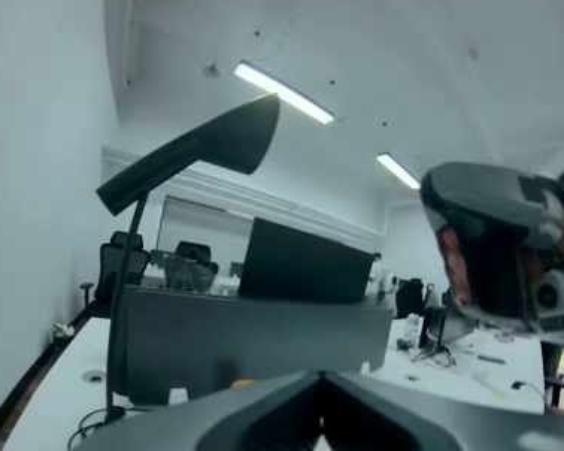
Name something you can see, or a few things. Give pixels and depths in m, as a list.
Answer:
- lamp (191,160): 0.319 m

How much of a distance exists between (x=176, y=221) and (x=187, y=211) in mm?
221

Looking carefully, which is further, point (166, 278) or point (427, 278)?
point (427, 278)

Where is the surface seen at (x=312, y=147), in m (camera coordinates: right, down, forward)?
(0.535, -1.453, 4.108)

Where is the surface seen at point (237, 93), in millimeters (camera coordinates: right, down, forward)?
(-653, -1889, 3103)

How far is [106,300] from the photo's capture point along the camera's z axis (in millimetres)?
2000

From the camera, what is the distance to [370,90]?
8.712ft

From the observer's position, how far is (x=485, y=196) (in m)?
0.108

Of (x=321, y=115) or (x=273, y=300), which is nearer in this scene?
(x=273, y=300)

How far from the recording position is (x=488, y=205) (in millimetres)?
107

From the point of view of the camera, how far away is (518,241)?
11.7 centimetres

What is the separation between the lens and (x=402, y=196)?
15.257ft

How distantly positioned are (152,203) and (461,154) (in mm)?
4944

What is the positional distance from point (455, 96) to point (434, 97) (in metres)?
0.272

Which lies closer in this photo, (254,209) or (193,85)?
(193,85)

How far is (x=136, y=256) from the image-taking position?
87.57 inches

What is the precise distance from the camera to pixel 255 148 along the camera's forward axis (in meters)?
0.340

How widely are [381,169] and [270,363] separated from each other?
4.562 m
